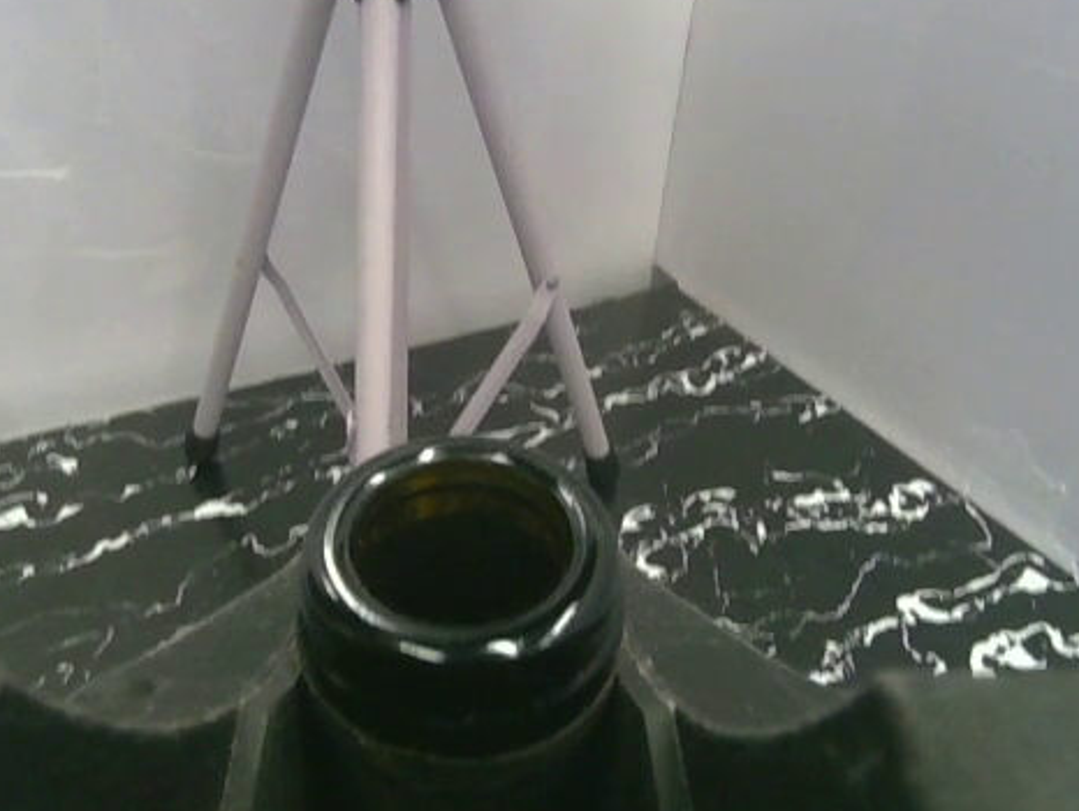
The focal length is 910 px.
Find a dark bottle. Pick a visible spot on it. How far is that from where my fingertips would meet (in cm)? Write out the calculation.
Where the fingertips would meet: at (464, 521), depth ≈ 14.9 cm
Dark bottle: at (489, 721), depth ≈ 7.7 cm
Forward = object depth − fingertip depth = 7.7 − 14.9 = -7.2 cm
Right of the fingertips ≈ 0.3 cm
Down from the fingertips ≈ 0.7 cm
Straight-line distance = √(forward² + right² + down²) = √((-7.2)² + 0.3² + 0.7²) = 7.2 cm
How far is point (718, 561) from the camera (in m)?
0.487
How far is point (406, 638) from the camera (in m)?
0.076
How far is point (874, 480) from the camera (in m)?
0.550
